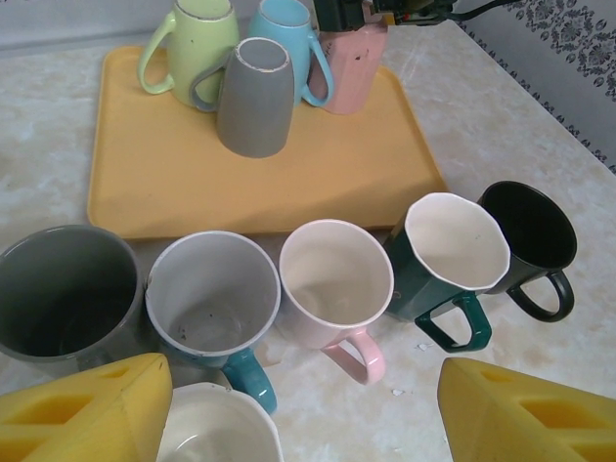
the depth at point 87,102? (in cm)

41.9 centimetres

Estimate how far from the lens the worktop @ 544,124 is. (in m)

0.589 metres

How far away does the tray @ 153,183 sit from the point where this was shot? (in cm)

38.0 centimetres

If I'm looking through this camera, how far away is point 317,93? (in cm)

47.1 centimetres

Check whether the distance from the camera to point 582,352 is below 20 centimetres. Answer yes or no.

no

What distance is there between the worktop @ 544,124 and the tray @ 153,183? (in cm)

56.8 centimetres

